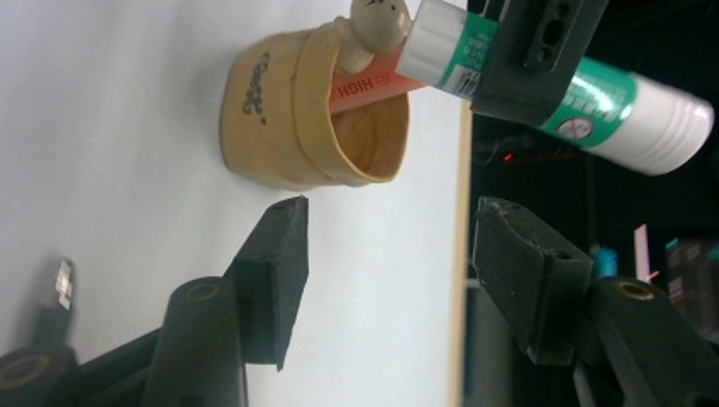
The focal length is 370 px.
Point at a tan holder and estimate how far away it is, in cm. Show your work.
Pixel: (311, 148)
Opposite edges: (314, 31), (314, 185)
Span in the image = 185 - 31 = 154 px
Physical span ≈ 6.9 cm
Distance from the camera = focal length * physical span / span in the image = 370 * 6.9 / 154 = 16.6 cm
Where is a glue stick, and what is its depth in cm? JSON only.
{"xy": [633, 121], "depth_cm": 11.8}
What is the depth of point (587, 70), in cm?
11.2
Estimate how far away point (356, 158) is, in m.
0.206
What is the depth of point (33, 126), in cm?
13.1
